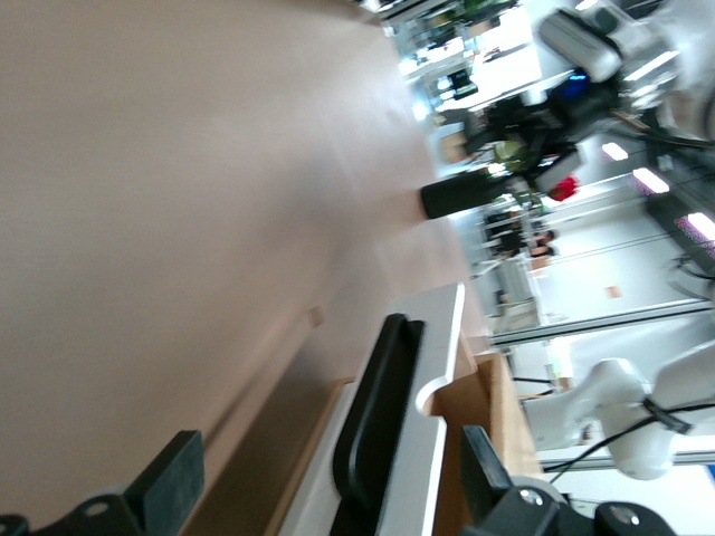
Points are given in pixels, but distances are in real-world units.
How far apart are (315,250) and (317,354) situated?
143mm

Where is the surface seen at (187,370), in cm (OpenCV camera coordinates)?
(-13.9, 7.8, 34.4)

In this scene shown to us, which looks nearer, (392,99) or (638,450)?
(638,450)

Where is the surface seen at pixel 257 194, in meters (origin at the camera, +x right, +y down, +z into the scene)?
(-0.118, -0.089, 0.492)

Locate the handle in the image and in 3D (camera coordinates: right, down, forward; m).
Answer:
(373, 414), at (0.008, 0.088, 0.267)

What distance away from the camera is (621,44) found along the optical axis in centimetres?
46.2

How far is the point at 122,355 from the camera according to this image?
29.6 centimetres

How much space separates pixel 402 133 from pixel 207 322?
0.981 m

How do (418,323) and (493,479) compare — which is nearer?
(493,479)

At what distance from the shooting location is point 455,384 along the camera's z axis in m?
0.469

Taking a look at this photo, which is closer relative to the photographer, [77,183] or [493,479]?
[493,479]

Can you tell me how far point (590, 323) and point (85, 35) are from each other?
166.6 cm

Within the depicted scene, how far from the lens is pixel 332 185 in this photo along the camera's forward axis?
0.683m

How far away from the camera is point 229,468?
36.0cm

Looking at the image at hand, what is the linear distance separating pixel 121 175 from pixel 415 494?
0.305m

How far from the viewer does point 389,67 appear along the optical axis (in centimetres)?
125.8

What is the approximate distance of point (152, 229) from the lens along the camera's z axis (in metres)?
0.346

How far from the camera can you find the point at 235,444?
1.216 ft
